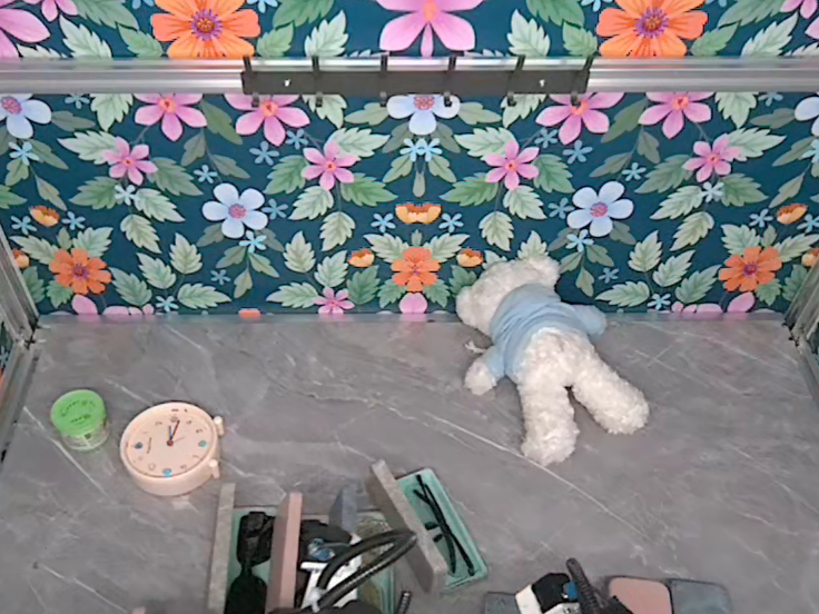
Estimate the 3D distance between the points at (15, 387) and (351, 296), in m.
0.51
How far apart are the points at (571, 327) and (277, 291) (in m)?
0.44
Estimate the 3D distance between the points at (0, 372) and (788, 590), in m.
1.11
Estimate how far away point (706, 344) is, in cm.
119.9
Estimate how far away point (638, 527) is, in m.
1.00
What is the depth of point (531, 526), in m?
1.01
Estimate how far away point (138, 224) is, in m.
1.13
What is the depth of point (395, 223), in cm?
113.7
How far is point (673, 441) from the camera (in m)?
1.08
